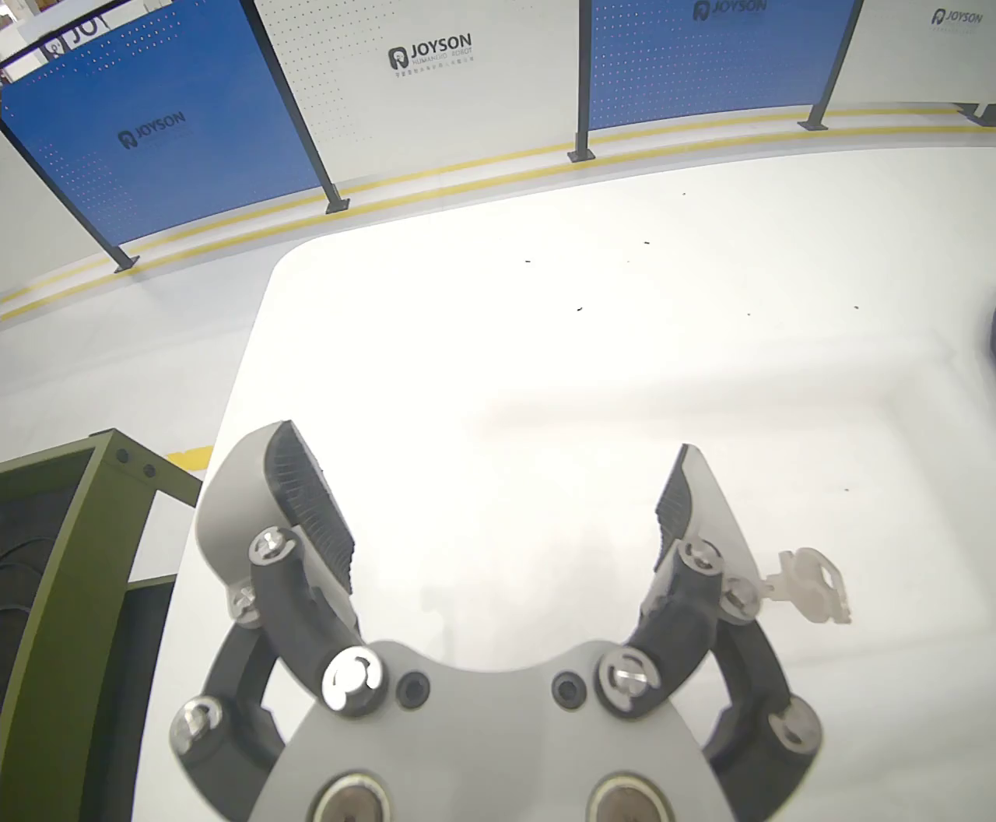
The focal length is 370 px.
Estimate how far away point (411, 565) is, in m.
0.18
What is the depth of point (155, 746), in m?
0.15
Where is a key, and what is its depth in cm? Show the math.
Location: (808, 585)
Edge pixels: (780, 569), (848, 604)
Apparent span = √((848 − 780)² + (604 − 569)²) = 76 px
True span ≈ 2.8 cm
Depth = focal length × true span / apparent span = 370 × 2.8 / 76 = 13.6 cm
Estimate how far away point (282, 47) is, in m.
1.62
